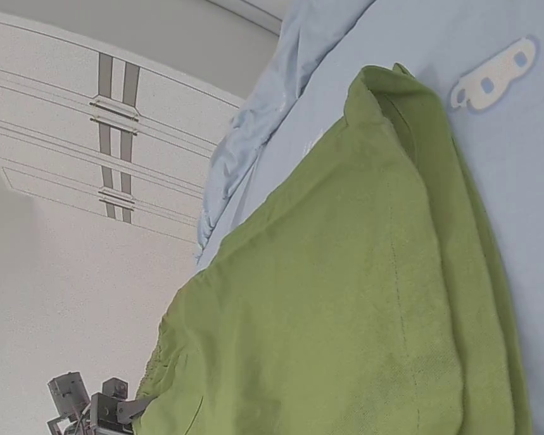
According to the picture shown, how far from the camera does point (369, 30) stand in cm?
35.1

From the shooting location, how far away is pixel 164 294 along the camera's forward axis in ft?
8.97

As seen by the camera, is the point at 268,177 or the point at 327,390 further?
the point at 268,177

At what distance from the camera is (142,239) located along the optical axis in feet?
8.74

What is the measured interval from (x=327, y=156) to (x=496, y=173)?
99 millimetres

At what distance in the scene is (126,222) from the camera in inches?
100.53

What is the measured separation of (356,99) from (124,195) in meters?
2.27

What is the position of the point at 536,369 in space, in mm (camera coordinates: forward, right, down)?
(60, 67, 38)

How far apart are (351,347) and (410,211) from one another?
58 millimetres

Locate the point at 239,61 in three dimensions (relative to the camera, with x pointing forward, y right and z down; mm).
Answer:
(1439, -166, -655)

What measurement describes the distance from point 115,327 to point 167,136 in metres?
1.79

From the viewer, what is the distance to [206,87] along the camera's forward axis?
1.35 metres

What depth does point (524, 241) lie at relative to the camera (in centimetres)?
8.0

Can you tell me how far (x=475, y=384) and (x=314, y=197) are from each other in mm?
138

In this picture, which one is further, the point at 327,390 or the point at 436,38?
the point at 436,38

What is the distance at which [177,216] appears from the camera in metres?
2.33

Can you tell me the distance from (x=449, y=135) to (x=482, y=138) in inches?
0.61

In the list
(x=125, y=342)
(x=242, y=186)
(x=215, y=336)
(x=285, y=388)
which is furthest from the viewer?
(x=125, y=342)

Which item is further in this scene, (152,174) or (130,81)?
(152,174)

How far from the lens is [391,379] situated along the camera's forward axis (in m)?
0.09

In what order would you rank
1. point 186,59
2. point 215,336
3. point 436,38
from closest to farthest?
point 436,38 → point 215,336 → point 186,59

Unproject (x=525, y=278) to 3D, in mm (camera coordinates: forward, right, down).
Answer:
(75, 72, 15)

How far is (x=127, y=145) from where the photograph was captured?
69.56 inches
